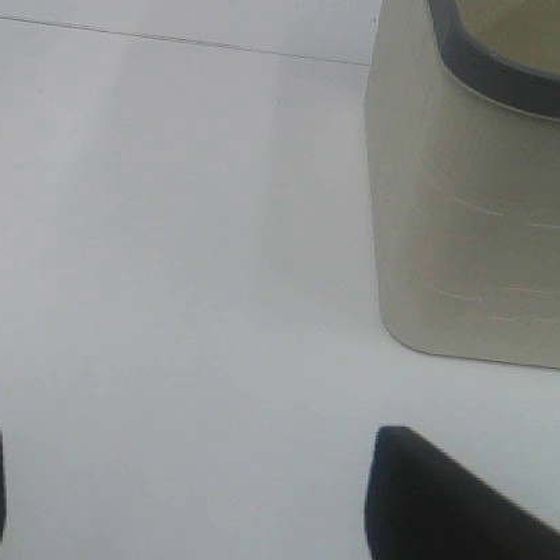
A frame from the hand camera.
Where along the depth axis is the beige bin near [494, 244], counting from the camera?
It's about 35.1 cm away.
Relative to the gripper, is the beige bin near [494, 244] on the left? Reply YES or NO.
NO.
